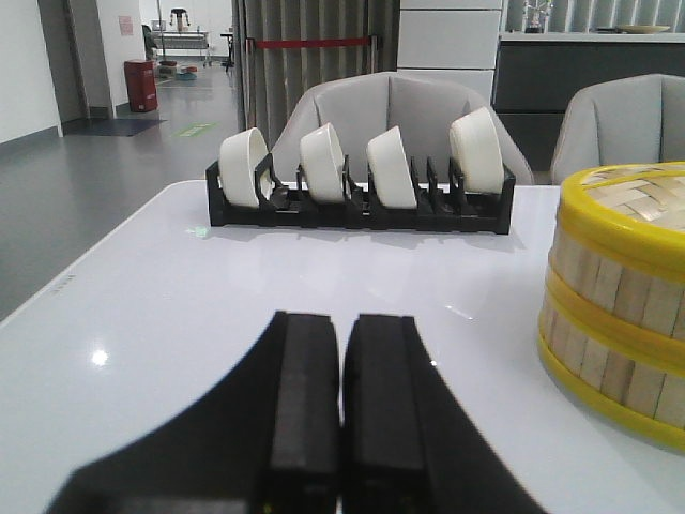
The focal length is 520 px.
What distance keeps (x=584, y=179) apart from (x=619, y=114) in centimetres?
72.2

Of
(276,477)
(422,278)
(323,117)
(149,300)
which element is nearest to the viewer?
(276,477)

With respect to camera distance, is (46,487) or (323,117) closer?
(46,487)

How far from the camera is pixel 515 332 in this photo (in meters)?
0.478

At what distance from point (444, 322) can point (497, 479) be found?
16.94 inches

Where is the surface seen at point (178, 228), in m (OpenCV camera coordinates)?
(-0.222, -0.006, 0.708)

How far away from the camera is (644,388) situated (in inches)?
13.68

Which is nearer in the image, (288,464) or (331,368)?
(288,464)

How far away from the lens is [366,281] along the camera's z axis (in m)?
0.571

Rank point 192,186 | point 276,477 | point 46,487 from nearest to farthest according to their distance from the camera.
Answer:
point 276,477 → point 46,487 → point 192,186

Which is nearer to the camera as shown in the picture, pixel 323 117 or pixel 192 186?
pixel 192 186

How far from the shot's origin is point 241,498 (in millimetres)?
64

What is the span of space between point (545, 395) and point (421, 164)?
0.688 meters

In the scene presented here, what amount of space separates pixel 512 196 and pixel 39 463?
57.3 cm

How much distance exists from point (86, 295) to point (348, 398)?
0.519 m

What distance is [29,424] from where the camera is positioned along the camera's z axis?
36.6 centimetres

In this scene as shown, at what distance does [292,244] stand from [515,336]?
0.299 meters

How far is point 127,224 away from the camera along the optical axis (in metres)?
0.723

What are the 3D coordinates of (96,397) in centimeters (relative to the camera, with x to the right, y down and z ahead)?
(-18.3, 12.2, 39.3)

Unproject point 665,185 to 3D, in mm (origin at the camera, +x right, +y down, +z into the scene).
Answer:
(227, -34, 374)

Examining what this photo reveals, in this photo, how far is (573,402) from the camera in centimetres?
39.0

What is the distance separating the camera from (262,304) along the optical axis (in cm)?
52.3

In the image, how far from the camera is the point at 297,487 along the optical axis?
0.240ft
